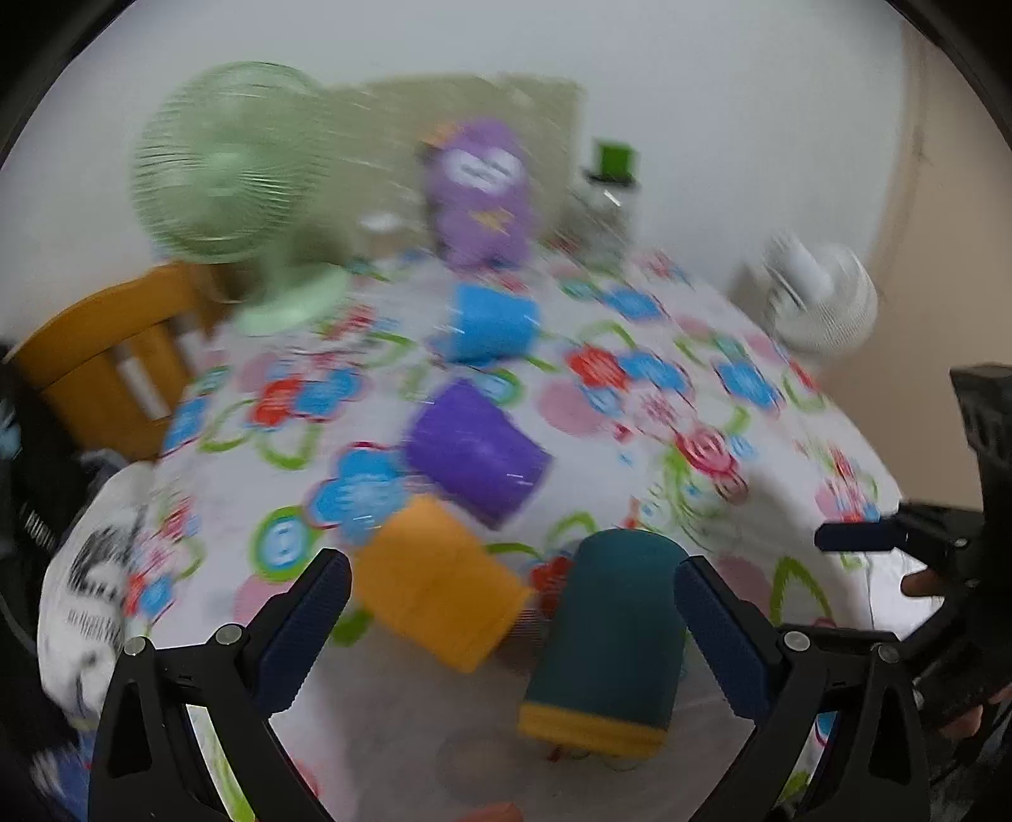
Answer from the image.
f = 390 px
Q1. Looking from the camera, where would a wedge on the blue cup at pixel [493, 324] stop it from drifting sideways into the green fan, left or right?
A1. left

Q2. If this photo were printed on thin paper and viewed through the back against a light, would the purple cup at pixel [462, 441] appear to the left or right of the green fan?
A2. left

